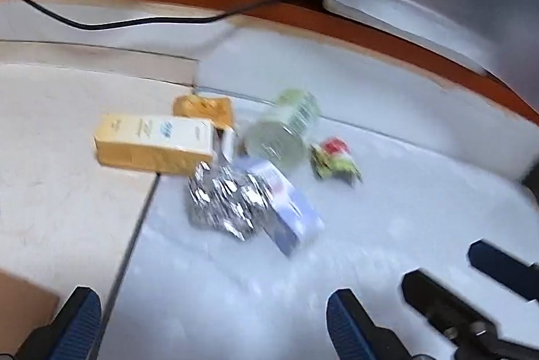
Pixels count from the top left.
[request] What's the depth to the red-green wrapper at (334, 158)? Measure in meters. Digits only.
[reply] 0.380
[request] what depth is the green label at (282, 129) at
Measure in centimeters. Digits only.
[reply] 34.9
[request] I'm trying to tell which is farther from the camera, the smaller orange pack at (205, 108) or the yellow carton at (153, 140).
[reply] smaller orange pack
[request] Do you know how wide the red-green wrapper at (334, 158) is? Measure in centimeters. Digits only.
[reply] 4.8
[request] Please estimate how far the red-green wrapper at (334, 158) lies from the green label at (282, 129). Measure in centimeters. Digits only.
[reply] 7.6
